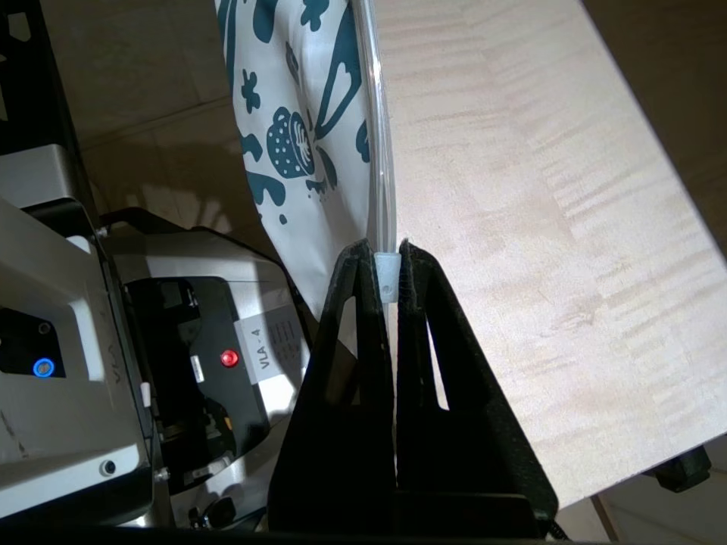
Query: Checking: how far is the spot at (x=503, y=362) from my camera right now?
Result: 0.269 meters
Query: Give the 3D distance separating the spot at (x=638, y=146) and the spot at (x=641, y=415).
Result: 0.163 meters
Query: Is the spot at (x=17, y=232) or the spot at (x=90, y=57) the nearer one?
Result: The spot at (x=17, y=232)
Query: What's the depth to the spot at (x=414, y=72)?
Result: 0.305 meters
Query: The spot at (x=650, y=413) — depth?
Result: 0.270 meters
